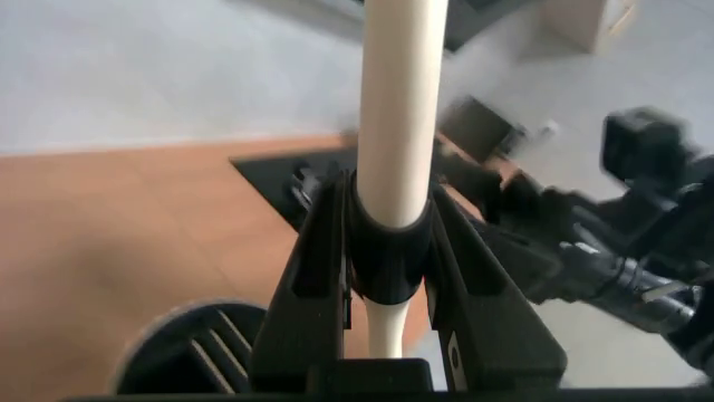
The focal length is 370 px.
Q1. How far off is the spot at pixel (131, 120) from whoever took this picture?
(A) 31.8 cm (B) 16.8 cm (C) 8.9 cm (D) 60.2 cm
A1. (D) 60.2 cm

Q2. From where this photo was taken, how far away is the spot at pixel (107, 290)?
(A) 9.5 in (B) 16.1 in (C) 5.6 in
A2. (B) 16.1 in

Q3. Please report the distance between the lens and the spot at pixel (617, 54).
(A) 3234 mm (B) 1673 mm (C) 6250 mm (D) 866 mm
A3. (B) 1673 mm

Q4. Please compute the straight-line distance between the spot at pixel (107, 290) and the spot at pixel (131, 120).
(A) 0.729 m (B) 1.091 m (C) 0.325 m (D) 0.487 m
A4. (C) 0.325 m

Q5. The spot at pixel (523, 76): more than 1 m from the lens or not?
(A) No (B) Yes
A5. (B) Yes

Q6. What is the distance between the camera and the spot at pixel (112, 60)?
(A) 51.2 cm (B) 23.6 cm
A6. (A) 51.2 cm

